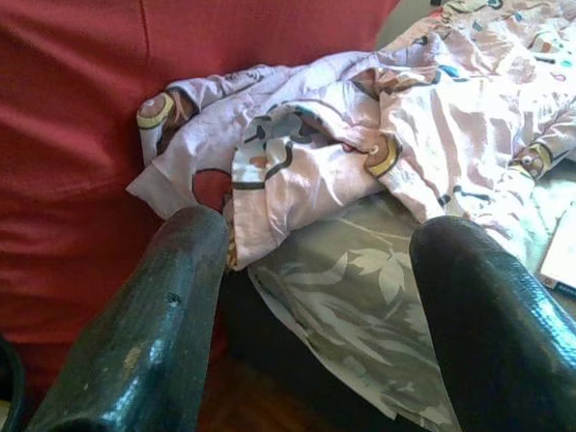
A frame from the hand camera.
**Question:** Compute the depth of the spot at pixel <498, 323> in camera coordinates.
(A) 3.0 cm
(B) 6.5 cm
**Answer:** B

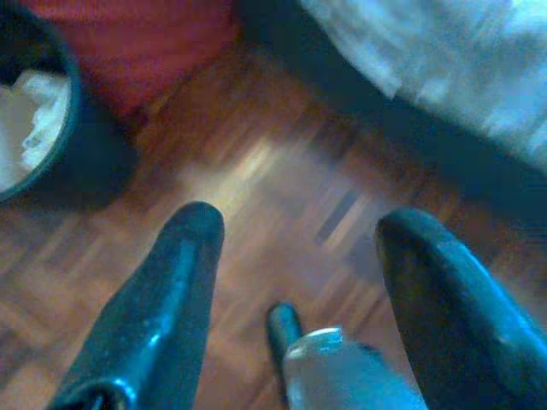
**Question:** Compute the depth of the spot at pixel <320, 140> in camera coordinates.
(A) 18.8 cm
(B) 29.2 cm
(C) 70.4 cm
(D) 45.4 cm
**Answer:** C

